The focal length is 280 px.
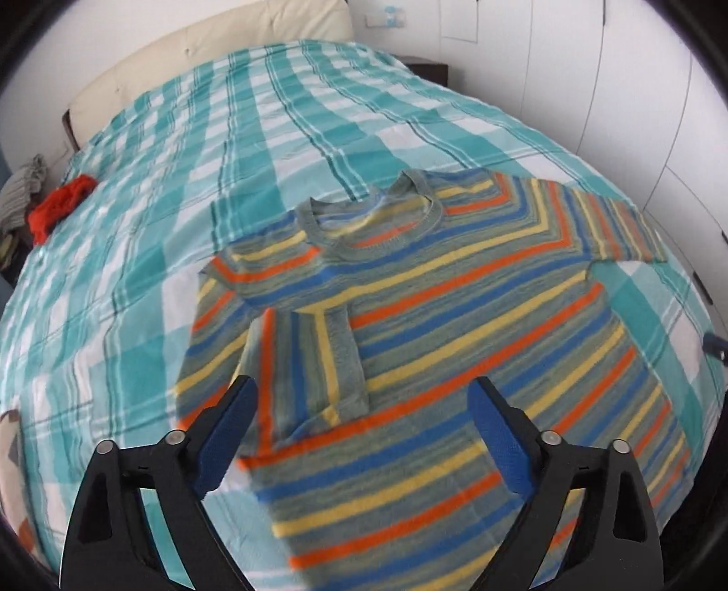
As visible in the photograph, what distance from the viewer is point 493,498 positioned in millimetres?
135

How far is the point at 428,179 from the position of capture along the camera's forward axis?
0.30 meters

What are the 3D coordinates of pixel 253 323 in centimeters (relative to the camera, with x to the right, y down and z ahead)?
(-8.6, 1.9, 21.4)

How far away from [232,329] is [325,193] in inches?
7.27

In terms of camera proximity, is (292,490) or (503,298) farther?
(503,298)

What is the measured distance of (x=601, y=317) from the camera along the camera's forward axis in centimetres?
19.4

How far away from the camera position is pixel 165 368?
0.683ft

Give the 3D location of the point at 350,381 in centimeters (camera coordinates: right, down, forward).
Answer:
(-0.7, 5.7, 19.4)

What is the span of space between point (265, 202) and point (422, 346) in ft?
0.80

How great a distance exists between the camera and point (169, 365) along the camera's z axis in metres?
0.21

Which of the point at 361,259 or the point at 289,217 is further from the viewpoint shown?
the point at 289,217

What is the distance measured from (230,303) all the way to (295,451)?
0.14 metres

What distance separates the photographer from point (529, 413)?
0.17 m

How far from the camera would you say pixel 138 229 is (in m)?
0.34

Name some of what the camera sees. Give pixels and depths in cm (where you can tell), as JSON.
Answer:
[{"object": "striped sweater", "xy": [432, 318], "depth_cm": 21.8}, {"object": "ribbed round collar", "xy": [378, 218], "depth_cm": 26.8}, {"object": "headboard", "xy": [205, 59]}]

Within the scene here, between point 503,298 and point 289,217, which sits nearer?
point 503,298

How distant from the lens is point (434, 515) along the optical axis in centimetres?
13.6

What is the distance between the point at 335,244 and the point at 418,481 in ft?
0.69
